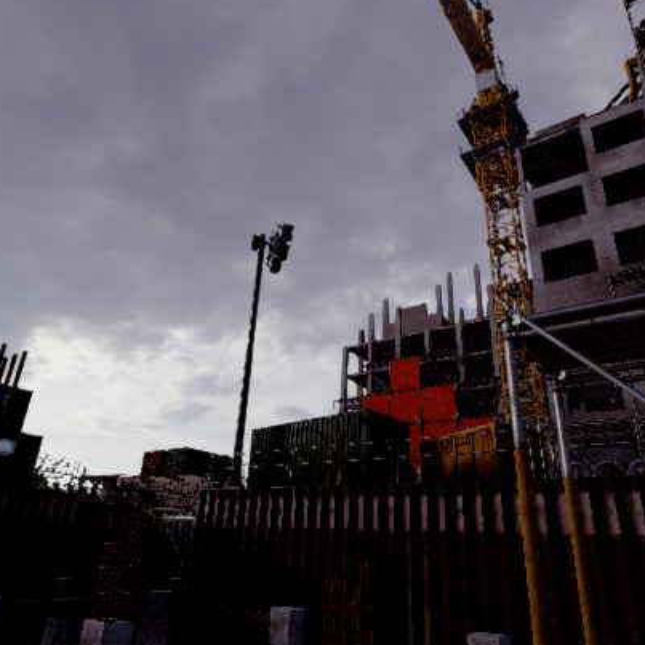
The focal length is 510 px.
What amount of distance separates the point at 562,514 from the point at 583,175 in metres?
26.4

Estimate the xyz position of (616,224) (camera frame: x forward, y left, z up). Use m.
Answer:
(29.51, -16.94, 5.59)

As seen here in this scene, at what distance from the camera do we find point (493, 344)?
5678cm

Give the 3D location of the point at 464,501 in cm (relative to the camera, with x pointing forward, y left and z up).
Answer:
(1325, -369, -465)

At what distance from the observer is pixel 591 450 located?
95.2 ft

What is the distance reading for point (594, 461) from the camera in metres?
31.9

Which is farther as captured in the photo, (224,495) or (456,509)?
(224,495)

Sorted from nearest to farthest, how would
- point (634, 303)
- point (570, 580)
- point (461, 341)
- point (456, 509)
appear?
1. point (634, 303)
2. point (570, 580)
3. point (456, 509)
4. point (461, 341)

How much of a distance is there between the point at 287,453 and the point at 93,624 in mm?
10751

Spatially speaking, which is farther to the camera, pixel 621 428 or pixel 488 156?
pixel 488 156

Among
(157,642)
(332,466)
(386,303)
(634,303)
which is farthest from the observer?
(386,303)

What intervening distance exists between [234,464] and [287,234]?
10278mm

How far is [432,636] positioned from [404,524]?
2.68 metres

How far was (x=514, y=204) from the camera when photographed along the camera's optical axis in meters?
48.3

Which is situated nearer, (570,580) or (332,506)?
(570,580)

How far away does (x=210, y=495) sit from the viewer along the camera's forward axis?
18571 mm

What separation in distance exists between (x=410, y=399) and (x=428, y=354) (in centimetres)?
565

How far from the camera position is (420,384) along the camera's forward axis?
58.1 meters

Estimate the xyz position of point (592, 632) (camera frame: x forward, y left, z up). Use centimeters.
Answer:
(422, -223, -256)

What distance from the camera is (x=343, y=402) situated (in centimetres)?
6585

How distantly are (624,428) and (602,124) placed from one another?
19.5 metres

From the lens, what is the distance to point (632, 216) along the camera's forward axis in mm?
29138

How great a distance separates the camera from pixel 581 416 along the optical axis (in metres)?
26.9
